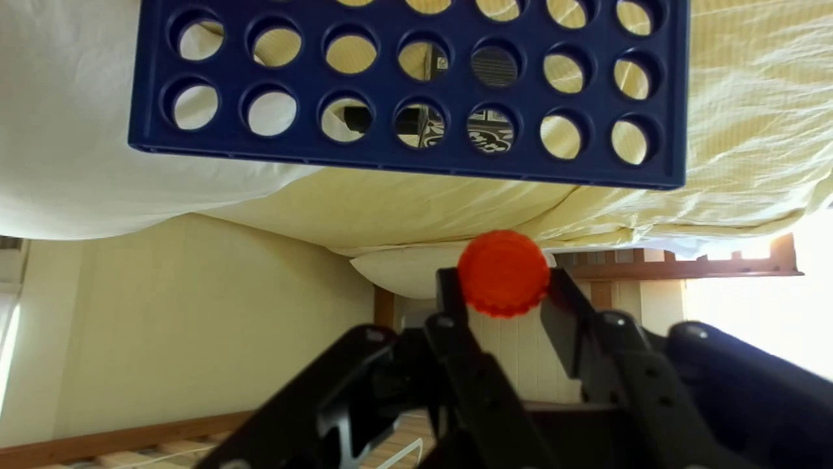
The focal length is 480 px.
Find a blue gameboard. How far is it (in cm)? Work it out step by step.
Pixel: (458, 90)
Edges: (133, 80), (687, 95)
Size in the image = sqrt((687 - 133)^2 + (95 - 80)^2) = 554 px
True size: about 26.3 cm
Depth = focal length * true size / size in the image = 480 * 26.3 / 554 = 22.8 cm
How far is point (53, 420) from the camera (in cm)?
116.8
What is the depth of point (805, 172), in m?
0.816
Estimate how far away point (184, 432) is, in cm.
138.4
